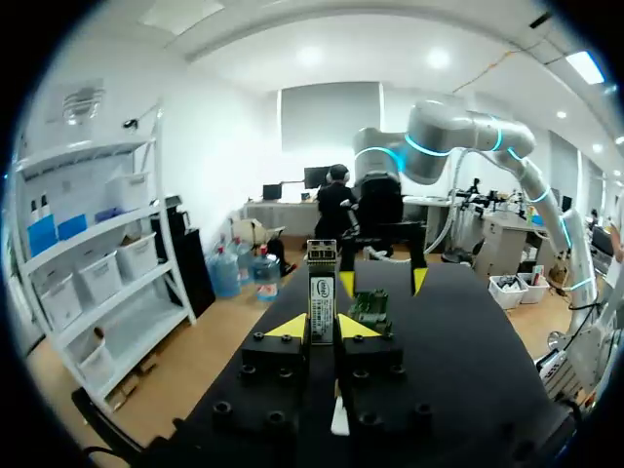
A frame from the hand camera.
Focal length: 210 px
- the point at (185,242) distance to camera: 1.39 m
- camera depth of the point at (331,140): 2.90 m
- camera-to-point at (245,283) distance: 2.02 m
- distance camera to the point at (203,235): 2.09 m
